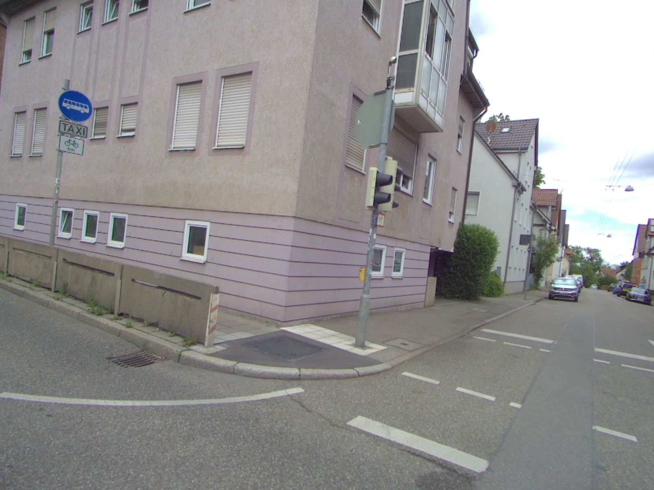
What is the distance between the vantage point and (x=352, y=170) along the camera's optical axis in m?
8.21

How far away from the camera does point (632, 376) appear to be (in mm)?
6737

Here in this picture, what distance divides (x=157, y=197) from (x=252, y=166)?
281 centimetres

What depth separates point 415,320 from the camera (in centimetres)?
992

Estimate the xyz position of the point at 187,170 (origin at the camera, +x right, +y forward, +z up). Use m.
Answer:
(-2.87, 8.45, 1.47)

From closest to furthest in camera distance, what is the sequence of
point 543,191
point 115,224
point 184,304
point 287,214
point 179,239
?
point 184,304, point 287,214, point 179,239, point 115,224, point 543,191

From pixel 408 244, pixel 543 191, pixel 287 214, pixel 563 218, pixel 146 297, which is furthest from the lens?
pixel 563 218

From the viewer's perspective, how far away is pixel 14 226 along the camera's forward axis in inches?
509

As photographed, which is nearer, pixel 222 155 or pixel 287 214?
pixel 287 214

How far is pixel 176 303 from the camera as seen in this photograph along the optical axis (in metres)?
5.71

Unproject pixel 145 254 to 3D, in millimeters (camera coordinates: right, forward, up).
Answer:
(-4039, 9093, -211)

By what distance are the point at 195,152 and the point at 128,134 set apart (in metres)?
2.64

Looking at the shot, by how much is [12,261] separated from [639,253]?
292 feet

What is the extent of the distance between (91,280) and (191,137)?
133 inches

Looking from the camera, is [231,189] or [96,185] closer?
[231,189]

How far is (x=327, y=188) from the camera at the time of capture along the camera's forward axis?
7521 millimetres

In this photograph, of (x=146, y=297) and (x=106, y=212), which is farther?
(x=106, y=212)

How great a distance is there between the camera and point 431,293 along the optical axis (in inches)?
519

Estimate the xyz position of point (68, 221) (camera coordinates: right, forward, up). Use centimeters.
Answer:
(-721, 1149, 62)

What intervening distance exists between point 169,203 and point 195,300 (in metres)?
3.96

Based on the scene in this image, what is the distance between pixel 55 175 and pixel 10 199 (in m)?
3.04

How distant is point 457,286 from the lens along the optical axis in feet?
58.4

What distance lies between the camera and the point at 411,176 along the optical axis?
35.9ft
